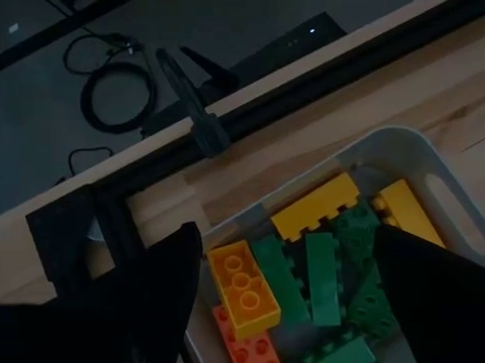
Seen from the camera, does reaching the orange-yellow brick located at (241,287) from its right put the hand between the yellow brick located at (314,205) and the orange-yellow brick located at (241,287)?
yes
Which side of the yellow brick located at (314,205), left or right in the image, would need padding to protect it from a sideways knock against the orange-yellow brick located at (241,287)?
left
